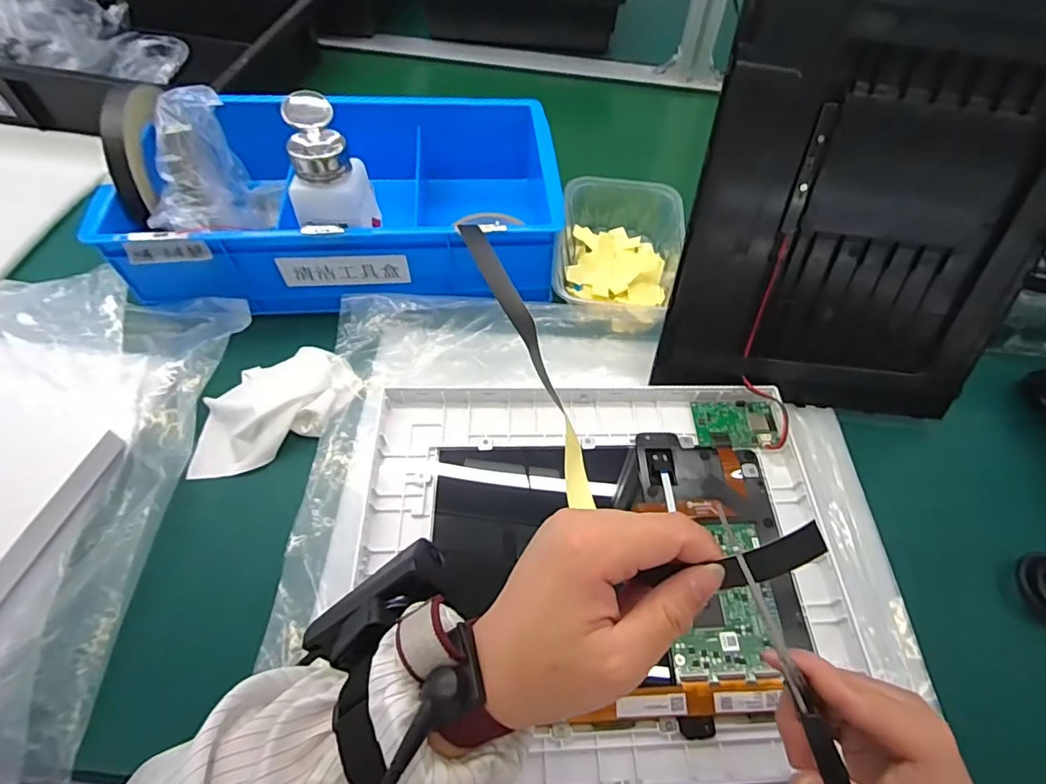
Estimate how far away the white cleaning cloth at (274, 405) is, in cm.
40.6
